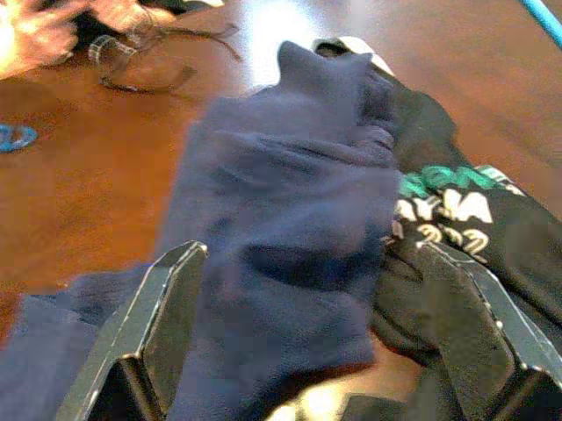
Prompt: How far off is the point at (199, 267) from whoever took this picture, in meters? A rough figure will do.
Response: 0.10

Prompt: In this picture, how far from the camera is the point at (536, 288), in meters? A rough figure will do.
Response: 0.19

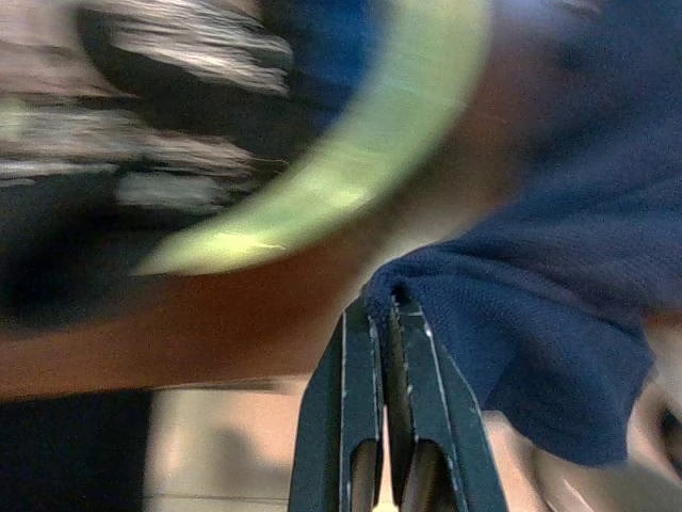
Prompt: How far off is the point at (306, 420) from whoever took this picture, in meters? A rough figure will do.
Response: 0.07

Prompt: In this picture, how far from the camera is the point at (352, 379), in meters? A rough figure will do.
Response: 0.08

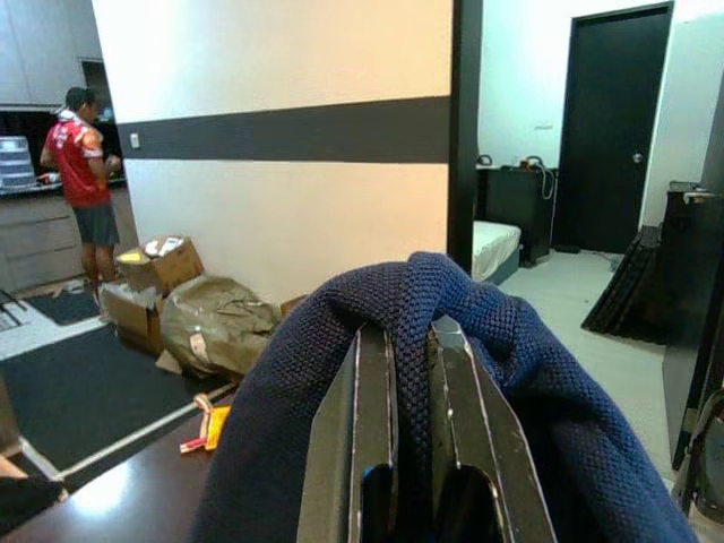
Prompt: How far off is the point at (503, 432) from whoever took this picture, in meters? A rough figure will do.
Response: 0.07

Prompt: In this picture, how far from the camera is the point at (139, 523), in meters? A rough figure will do.
Response: 0.60

